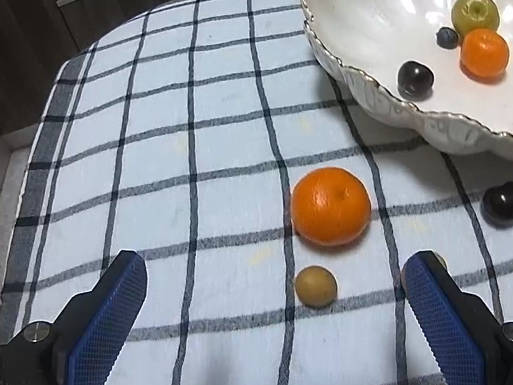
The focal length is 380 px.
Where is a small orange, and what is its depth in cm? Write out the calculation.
Location: (329, 200)
Endpoints: (290, 206), (370, 206)
Apparent size = 370 − 290 = 80 px
Physical size ≈ 4.6 cm
Depth = focal length × physical size / apparent size = 380 × 4.6 / 80 = 21.8 cm
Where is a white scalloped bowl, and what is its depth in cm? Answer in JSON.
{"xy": [377, 13], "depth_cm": 34.9}
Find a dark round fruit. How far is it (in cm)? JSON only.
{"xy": [504, 200], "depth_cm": 20.3}
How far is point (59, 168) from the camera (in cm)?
27.9
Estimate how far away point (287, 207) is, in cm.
24.3
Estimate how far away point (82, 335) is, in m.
0.069
